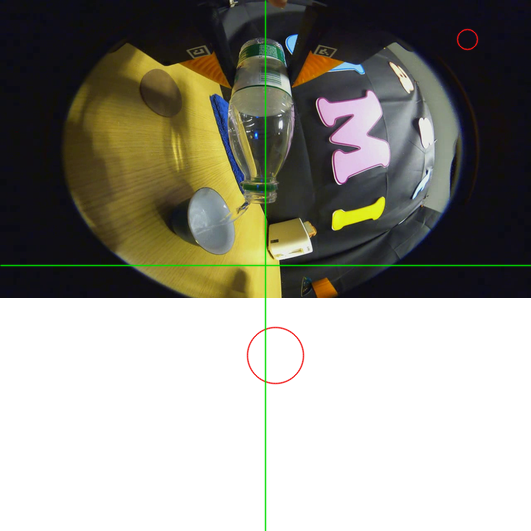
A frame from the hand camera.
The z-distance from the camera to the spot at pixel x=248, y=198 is 104mm.
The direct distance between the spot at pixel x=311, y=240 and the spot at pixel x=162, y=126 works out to 787mm.
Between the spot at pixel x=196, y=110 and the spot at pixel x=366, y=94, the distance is 575mm.
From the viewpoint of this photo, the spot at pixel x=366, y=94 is 367mm away.
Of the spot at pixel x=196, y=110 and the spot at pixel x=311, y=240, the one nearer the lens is the spot at pixel x=196, y=110.
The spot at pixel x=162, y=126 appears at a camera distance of 129mm.
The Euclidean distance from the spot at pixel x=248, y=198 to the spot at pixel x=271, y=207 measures 485mm.
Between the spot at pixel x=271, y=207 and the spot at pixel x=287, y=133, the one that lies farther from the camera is the spot at pixel x=271, y=207.
